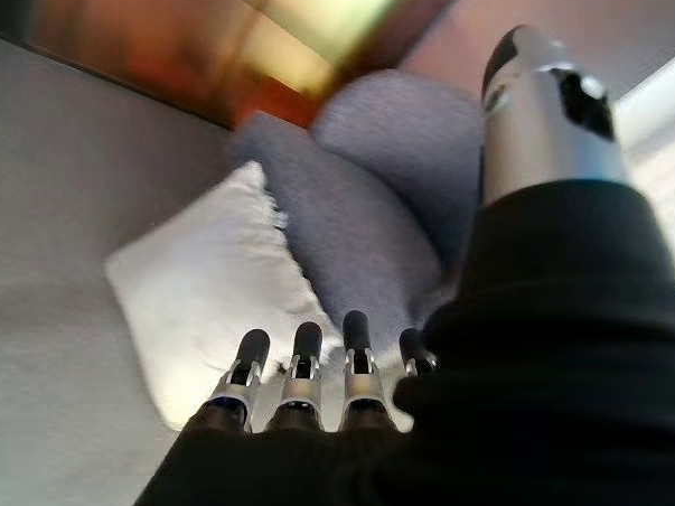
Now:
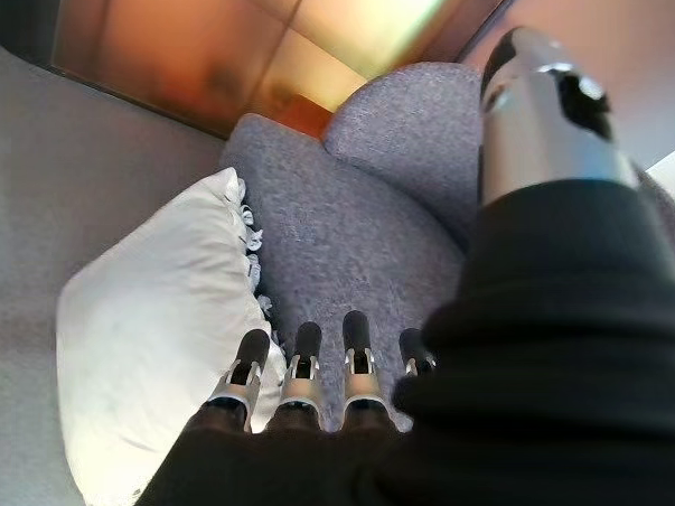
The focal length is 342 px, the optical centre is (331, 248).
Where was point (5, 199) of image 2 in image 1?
[23, 186]
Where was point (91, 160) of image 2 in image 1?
[87, 143]
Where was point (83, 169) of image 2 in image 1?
[82, 153]
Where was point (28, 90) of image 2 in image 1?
[8, 70]
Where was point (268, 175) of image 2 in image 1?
[282, 166]
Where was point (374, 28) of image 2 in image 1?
[338, 18]
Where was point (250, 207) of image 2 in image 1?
[273, 194]
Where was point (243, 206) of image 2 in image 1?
[267, 193]
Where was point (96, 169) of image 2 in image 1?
[94, 152]
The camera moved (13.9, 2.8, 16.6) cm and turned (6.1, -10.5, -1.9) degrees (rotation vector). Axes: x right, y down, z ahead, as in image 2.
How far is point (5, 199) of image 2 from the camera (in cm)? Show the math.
Same point in image 1: (23, 186)
Lens distortion: small
Corrected for the turn = (23, 186) rotated by (-6.1, 10.5, 1.9) degrees = (126, 221)
Parallax in x = 126 - 5 = 121 px
Pixels from centre = 126 - 331 = -205 px
Depth = (focal length * move right - pixels from centre * move ahead) / parallax = (342 * 13.9 - (-205) * 16.6) / 121 = (4753.8 - (-3403)) / 121 = 8156.8 / 121 = 67.4 cm
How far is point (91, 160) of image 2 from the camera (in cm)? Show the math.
Same point in image 1: (87, 143)
Lens distortion: small
Corrected for the turn = (87, 143) rotated by (-6.1, 10.5, 1.9) degrees = (179, 184)
Parallax in x = 179 - 91 = 88 px
Pixels from centre = 179 - 331 = -152 px
Depth = (focal length * move right - pixels from centre * move ahead) / parallax = (342 * 13.9 - (-152) * 16.6) / 88 = (4753.8 - (-2523.2)) / 88 = 7277 / 88 = 82.7 cm
